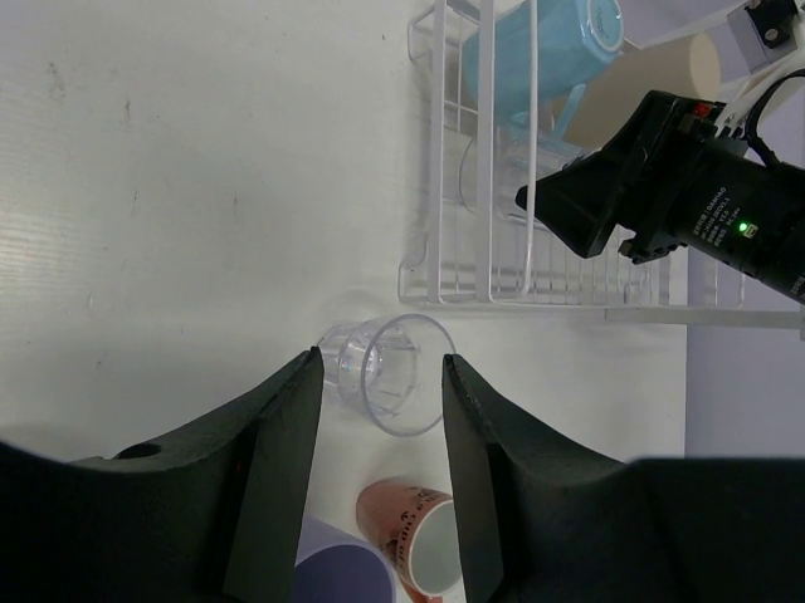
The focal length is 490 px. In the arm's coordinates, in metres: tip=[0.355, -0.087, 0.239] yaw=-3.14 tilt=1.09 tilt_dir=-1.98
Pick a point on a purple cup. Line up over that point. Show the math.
Purple cup: pixel (340, 568)
Spot straight below the gripper: (186, 346)
Gap right in the picture ~ 0.073 m
Gap up in the picture ~ -0.134 m
Picture right, in the arm's axes = (cos(yaw), sin(yaw)) = (cos(-3.14), sin(-3.14)) = (-1.000, -0.002)
Picture up, in the arm's axes = (-sin(yaw), cos(yaw)) = (0.002, -1.000)
Move = gap right * picture right + gap up * picture up = 0.073 * (-1.000, -0.002) + (-0.134) * (0.002, -1.000) = (-0.073, 0.134) m
Target = tip + move = (0.355, -0.087) + (-0.073, 0.134) = (0.282, 0.047) m
Distance to move = sqrt((-0.073)**2 + 0.134**2) = 0.153 m
Already lined up (within 0.02 m)? 0.153 >= 0.02, so no
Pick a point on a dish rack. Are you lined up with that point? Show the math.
Dish rack: pixel (479, 258)
Spot straight below the gripper: (186, 346)
Gap right in the picture ~ 0.175 m
Gap up in the picture ~ 0.066 m
Picture right, in the arm's axes = (cos(yaw), sin(yaw)) = (cos(-3.14), sin(-3.14)) = (-1.000, -0.002)
Picture up, in the arm's axes = (-sin(yaw), cos(yaw)) = (0.002, -1.000)
Move = gap right * picture right + gap up * picture up = 0.175 * (-1.000, -0.002) + 0.066 * (0.002, -1.000) = (-0.175, -0.066) m
Target = tip + move = (0.355, -0.087) + (-0.175, -0.066) = (0.180, -0.153) m
Distance to move = sqrt((-0.175)**2 + (-0.066)**2) = 0.187 m
Lined up (within 0.02 m)? 0.187 >= 0.02, so no
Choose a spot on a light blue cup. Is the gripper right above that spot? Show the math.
Light blue cup: pixel (580, 30)
Spot straight below the gripper: (186, 346)
Gap right in the picture ~ 0.214 m
Gap up in the picture ~ 0.227 m
Picture right, in the arm's axes = (cos(yaw), sin(yaw)) = (cos(-3.14), sin(-3.14)) = (-1.000, -0.002)
Picture up, in the arm's axes = (-sin(yaw), cos(yaw)) = (0.002, -1.000)
Move = gap right * picture right + gap up * picture up = 0.214 * (-1.000, -0.002) + 0.227 * (0.002, -1.000) = (-0.214, -0.227) m
Target = tip + move = (0.355, -0.087) + (-0.214, -0.227) = (0.141, -0.314) m
Distance to move = sqrt((-0.214)**2 + (-0.227)**2) = 0.312 m
Lined up (within 0.02 m)? 0.312 >= 0.02, so no
